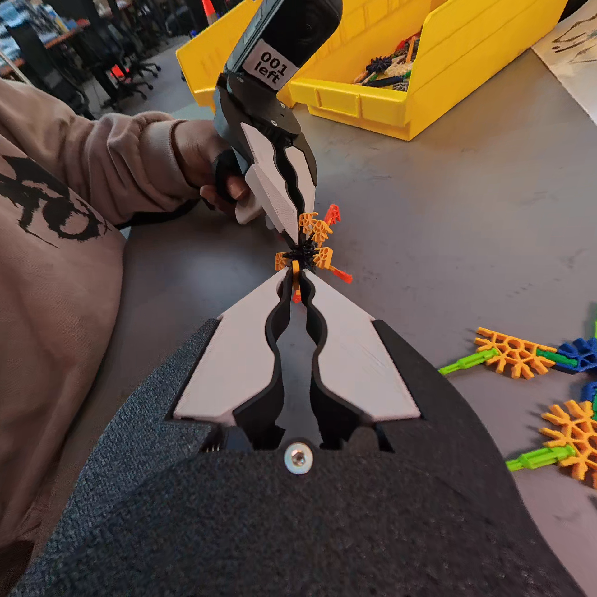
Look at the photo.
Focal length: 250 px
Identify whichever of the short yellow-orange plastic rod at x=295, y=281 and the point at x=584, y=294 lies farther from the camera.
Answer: The point at x=584, y=294
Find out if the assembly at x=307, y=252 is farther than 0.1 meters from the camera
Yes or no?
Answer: Yes
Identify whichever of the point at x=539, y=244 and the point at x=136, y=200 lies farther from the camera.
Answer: The point at x=136, y=200
